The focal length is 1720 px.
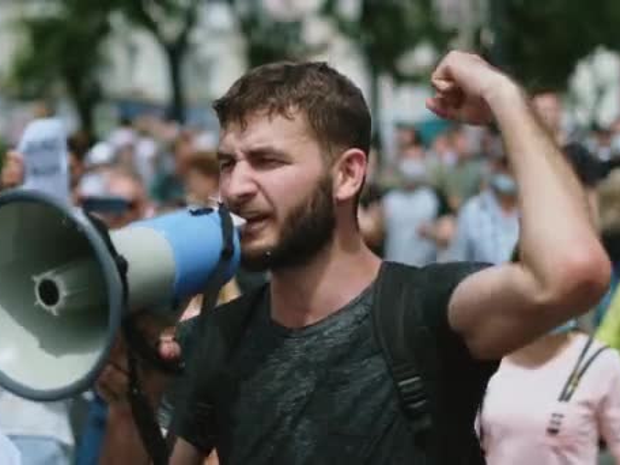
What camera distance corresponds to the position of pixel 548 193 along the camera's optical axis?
272cm

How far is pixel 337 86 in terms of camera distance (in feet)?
10.1

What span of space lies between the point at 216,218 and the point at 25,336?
15.7 inches

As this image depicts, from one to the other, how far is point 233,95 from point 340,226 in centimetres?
31

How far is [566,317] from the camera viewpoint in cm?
277

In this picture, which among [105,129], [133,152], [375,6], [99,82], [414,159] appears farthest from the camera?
[105,129]

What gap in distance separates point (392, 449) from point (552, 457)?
257 cm

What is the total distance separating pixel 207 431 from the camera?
3.23 m

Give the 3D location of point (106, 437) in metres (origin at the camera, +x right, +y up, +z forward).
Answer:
(-0.52, -0.52, 4.39)

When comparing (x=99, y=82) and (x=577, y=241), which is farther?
(x=99, y=82)

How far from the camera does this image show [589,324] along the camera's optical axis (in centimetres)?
730

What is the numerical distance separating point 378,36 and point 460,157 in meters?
24.1

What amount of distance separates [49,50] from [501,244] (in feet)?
118

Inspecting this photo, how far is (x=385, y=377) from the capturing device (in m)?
2.96

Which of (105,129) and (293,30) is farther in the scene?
(105,129)

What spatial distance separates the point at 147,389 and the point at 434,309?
1.31m

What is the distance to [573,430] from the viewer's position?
5466mm

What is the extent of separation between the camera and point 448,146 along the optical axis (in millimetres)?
18618

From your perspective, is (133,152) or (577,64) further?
(577,64)

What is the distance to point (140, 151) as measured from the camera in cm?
2080

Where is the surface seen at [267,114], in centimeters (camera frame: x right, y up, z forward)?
(-8, 21, 306)

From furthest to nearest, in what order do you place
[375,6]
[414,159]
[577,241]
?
[375,6] > [414,159] > [577,241]

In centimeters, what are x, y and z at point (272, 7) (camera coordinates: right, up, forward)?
(-96, 577, 4412)
